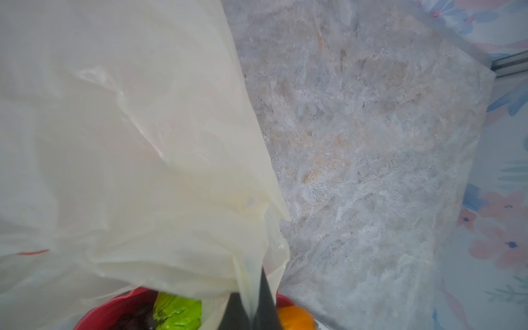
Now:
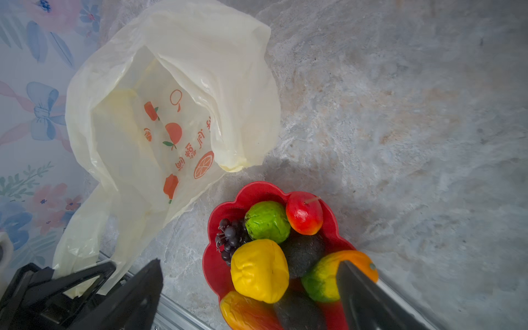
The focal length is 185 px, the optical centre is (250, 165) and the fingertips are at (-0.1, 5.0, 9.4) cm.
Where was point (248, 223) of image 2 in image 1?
[166, 327]
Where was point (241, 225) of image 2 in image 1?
[140, 318]
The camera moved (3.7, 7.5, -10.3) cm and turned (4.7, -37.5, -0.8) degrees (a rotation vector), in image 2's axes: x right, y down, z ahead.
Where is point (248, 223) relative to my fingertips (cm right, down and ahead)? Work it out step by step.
In image 1: (166, 327)
Lens distortion: small
Corrected for the turn = (166, 327) rotated by (-4.7, 37.5, 0.8) degrees = (289, 342)
Shift in y = 342 - 223 = 119 px
Pixels from centre = 342 - 165 = 177 px
Depth = (focal length * move down - pixels from centre * move ahead) / shift = (185 * 7.5 - 177 * (-10.3)) / 119 = (1387.5 - (-1823.1)) / 119 = 3210.6 / 119 = 27.0 cm
Right of the camera: about -0.2 cm
Down from the camera: about 8.0 cm
From the fingertips = (right, down, depth) - fingertips = (-0.2, 8.0, 27.0) - (-0.1, 5.0, 9.4) = (-0.1, 3.0, 17.6) cm
Between the fingers? no
